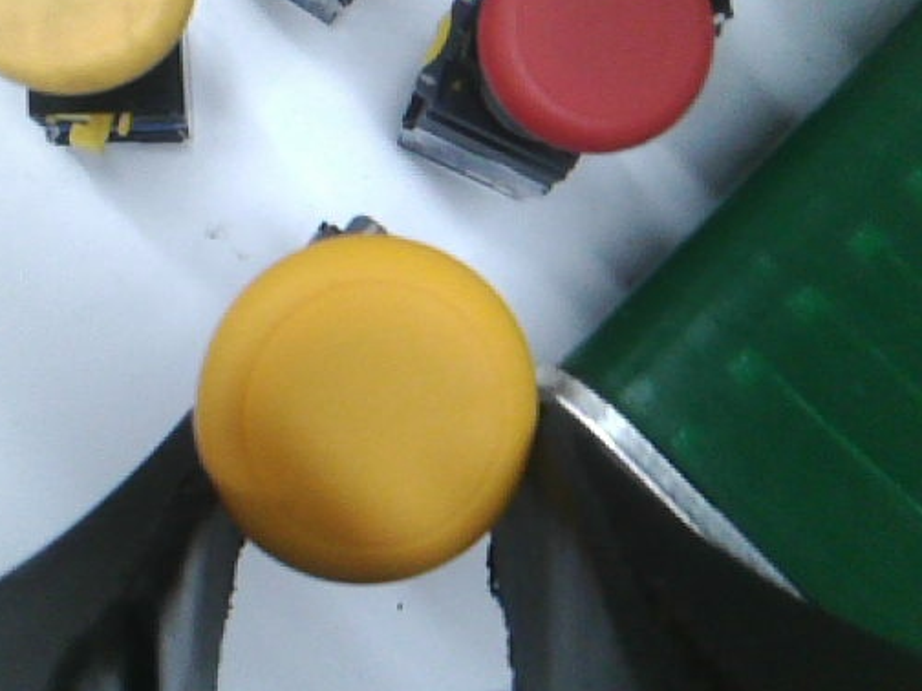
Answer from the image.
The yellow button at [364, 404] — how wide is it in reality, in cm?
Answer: I'd estimate 3.9 cm.
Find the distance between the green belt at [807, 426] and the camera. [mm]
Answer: That's 151 mm.
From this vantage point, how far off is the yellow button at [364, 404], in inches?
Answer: Its depth is about 3.9 in.
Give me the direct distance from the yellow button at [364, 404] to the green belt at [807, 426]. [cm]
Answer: Roughly 9.0 cm.
